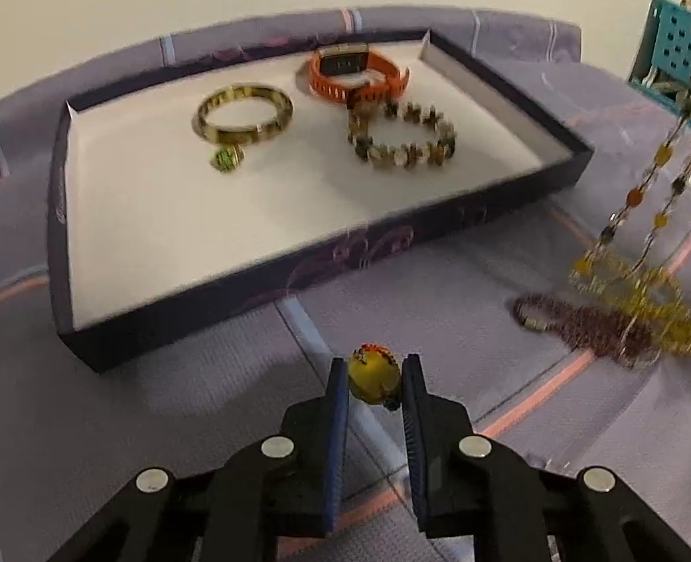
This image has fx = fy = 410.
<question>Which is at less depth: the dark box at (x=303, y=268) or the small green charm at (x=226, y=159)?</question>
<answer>the dark box</answer>
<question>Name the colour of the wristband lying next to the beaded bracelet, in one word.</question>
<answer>Orange</answer>
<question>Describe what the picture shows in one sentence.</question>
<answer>A gripper holds a small yellowish object above a striped grey-purple cloth, in front of a shallow dark-edged tray holding bracelets and other jewellery, with more beaded pieces to the right.</answer>
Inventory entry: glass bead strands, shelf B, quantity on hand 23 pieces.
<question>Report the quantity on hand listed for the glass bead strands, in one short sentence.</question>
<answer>The quantity on hand is 23 pieces.</answer>
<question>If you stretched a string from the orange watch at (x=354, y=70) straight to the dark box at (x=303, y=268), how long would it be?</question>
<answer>200 mm</answer>
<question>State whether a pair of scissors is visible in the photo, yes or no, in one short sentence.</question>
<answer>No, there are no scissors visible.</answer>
